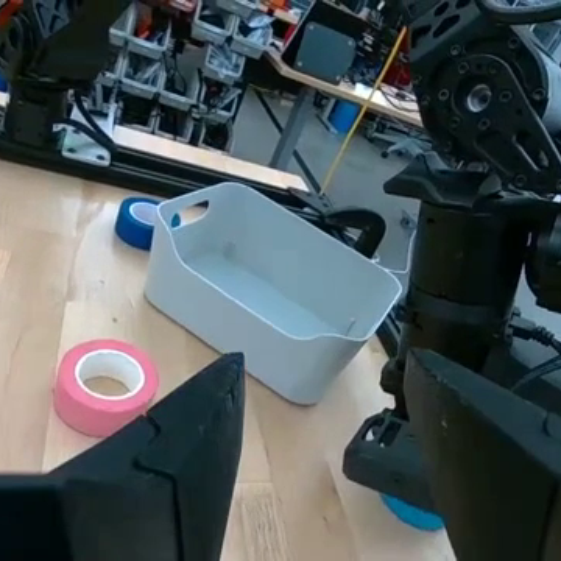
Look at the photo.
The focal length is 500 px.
Q: In the OpenGL convention, where the camera looks down the negative z axis, which object has a z value nearer to zero, the pink tape roll at (x=94, y=412) or the blue tape roll at (x=136, y=217)? Return JSON.
A: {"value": "the pink tape roll"}
Q: Is the gripper's horizontal pixel coordinate larger or smaller than the pink tape roll at (x=94, y=412)'s, when x is measured from the left edge of the camera image? Return JSON.
A: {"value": "larger"}
Q: In a depth visualization where nearer surfaces are drawn brighter, which would appear brighter, the pink tape roll at (x=94, y=412) or the blue tape roll at (x=136, y=217)? Return JSON.
A: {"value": "the pink tape roll"}
Q: If x were measured leftward from the right edge, which of the pink tape roll at (x=94, y=412) and the image centre would have the higher x, the centre or the object? Return JSON.
A: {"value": "the object"}
Q: Holding the blue tape roll at (x=136, y=217) still, which way must the gripper be shifted, right or left as the camera sees it, to end up at the blue tape roll at (x=136, y=217)? Return JSON.
A: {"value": "left"}
